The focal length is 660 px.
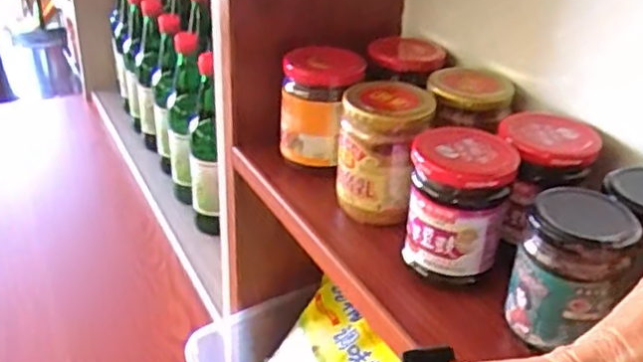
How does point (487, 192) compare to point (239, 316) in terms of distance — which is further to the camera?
point (239, 316)

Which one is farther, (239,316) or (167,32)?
(167,32)

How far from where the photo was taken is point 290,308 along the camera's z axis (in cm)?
69.1

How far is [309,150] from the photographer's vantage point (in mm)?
535

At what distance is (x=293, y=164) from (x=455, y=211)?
18.1 cm

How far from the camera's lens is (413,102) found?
0.467 metres

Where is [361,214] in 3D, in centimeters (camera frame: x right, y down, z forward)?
(3.0, 2.4, 49.0)

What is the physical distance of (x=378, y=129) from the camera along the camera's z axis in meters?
0.449

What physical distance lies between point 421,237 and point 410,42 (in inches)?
8.74

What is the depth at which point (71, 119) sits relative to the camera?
1.243 meters

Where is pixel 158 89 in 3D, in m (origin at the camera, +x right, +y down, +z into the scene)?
(-0.237, -0.135, 0.969)

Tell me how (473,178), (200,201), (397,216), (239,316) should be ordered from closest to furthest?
(473,178) → (397,216) → (239,316) → (200,201)

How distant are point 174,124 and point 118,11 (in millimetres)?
256

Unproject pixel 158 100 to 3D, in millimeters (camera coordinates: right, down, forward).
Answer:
(-239, -118, 978)

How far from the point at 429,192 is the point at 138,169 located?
0.734 m

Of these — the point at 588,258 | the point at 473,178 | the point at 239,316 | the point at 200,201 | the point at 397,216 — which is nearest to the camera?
the point at 588,258

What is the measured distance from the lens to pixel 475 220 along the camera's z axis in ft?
1.328

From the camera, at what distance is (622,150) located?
452 millimetres

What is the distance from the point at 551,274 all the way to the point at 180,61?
0.661 metres

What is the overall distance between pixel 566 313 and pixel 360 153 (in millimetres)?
172

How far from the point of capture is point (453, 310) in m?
0.432

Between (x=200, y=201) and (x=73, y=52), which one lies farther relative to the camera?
(x=73, y=52)

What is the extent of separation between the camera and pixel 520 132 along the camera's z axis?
0.442 metres
